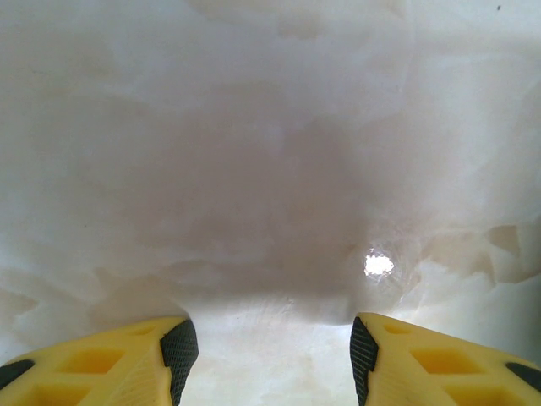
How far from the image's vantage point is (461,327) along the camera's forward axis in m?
0.106

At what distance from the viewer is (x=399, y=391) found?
6.2 cm

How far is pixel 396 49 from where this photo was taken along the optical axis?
7.1 centimetres

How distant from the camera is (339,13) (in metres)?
0.067

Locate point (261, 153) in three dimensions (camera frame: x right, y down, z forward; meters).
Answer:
(-0.001, -0.012, 0.075)

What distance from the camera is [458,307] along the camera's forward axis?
10.3 cm

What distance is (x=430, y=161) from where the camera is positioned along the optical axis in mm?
82

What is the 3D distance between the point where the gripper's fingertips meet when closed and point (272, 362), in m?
0.014

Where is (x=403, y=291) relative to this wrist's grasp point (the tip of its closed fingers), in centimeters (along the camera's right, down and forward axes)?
(4.0, -0.9, 0.3)

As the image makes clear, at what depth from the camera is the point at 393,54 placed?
7.1cm

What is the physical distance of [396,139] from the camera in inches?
3.11

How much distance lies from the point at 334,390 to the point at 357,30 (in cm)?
10.5

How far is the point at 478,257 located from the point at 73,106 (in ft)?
0.363

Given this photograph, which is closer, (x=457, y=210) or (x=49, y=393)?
(x=49, y=393)

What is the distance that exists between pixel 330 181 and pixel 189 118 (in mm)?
35

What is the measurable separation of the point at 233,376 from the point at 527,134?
10.4 centimetres

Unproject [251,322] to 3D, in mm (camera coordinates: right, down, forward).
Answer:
(-4, 32, 92)

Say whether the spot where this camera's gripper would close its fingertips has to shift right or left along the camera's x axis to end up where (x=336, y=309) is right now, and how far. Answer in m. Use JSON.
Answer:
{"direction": "right", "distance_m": 0.020}

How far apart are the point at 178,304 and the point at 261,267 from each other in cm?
2.4

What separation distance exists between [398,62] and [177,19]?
0.155 feet

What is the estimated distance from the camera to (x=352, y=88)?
0.239 ft

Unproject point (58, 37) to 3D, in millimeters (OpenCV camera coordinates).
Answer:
(-38, -31, 61)

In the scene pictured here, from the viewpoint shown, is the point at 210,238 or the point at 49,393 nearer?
the point at 49,393
